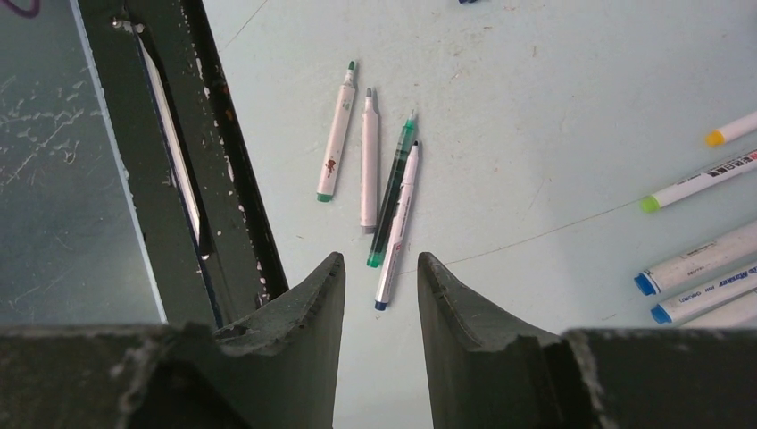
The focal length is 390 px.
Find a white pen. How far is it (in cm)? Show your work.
Position in the image: (408, 179)
Edge pixels: (379, 310), (417, 142)
Size in pixels = √((417 − 379)² + (310 − 142)²) = 172 px
Physical size ≈ 13.2 cm
Distance = focal length × physical size / size in pixels = 390 × 13.2 / 172 = 29.9 cm
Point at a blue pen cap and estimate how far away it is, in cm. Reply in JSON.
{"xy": [661, 316], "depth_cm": 24.0}
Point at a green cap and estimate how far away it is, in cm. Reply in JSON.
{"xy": [650, 206], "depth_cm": 24.0}
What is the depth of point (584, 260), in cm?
26.0
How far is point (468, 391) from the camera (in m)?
0.063
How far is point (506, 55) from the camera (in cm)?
26.9
